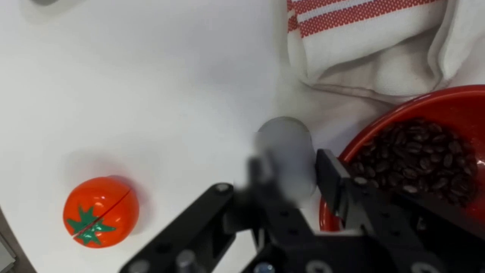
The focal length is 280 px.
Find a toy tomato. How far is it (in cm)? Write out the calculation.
Location: (101, 212)
Opposite edges: (90, 179), (112, 245)
Apparent size = √((112 − 90)² + (245 − 179)²) = 70 px
Real size ≈ 5.7 cm
Distance from the camera = focal length × real size / apparent size = 280 × 5.7 / 70 = 22.8 cm
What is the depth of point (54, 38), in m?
0.220
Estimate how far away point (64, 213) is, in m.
0.224
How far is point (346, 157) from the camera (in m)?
0.169
